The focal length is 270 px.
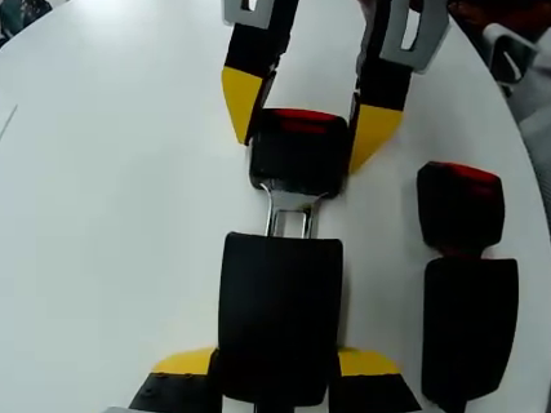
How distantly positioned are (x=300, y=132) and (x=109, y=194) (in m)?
0.13

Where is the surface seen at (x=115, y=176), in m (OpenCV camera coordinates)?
(-0.110, -0.022, 0.164)

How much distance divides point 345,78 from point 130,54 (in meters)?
0.21

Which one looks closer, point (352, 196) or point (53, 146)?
point (352, 196)

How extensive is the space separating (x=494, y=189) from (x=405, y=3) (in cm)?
10.6

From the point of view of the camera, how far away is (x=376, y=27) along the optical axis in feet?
0.31

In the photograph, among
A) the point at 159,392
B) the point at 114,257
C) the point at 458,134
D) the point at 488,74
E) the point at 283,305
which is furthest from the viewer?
the point at 488,74

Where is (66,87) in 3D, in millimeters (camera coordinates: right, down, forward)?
(-230, -135, 215)

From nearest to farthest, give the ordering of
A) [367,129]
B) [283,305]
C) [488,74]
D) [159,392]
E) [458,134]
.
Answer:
[159,392]
[283,305]
[367,129]
[458,134]
[488,74]

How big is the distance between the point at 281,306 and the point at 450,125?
0.579 ft

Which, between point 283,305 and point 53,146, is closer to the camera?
point 283,305

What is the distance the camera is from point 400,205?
147mm

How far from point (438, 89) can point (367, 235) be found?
14.8 cm

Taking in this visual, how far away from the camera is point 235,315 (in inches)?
4.01

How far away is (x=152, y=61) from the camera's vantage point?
0.689ft

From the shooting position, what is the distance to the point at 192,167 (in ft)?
0.53

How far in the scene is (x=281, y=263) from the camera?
0.11m

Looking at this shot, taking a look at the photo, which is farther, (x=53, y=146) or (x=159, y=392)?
(x=53, y=146)

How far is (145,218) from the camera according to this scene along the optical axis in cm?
15.1

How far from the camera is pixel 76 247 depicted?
0.480 ft

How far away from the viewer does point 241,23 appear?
10.2 centimetres

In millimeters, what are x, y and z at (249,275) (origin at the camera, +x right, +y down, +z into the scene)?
(-10, 28, 107)

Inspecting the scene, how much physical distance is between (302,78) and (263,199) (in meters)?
0.10
